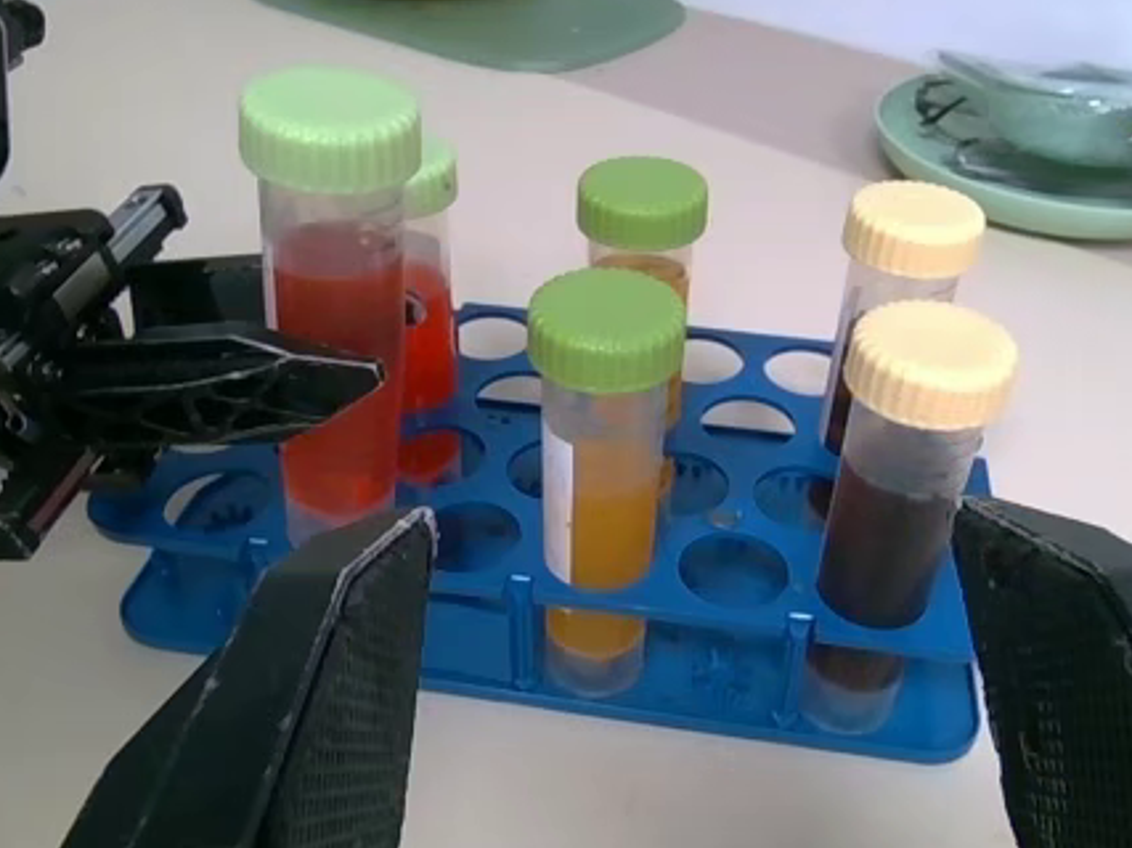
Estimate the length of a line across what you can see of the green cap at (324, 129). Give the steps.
Actual span: about 3.8 cm
Edge pixels: (242, 129), (420, 129)
Apparent span = 420 - 242 = 178 px
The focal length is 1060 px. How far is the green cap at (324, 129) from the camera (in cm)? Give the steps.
Distance = focal length * actual span / apparent span = 1060 * 3.8 / 178 = 22.6 cm
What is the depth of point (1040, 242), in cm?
50.4
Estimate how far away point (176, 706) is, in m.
0.067
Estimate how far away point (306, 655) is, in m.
0.070
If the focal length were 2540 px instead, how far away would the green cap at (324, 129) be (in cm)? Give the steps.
Distance = focal length * actual span / apparent span = 2540 * 3.8 / 178 = 54.2 cm
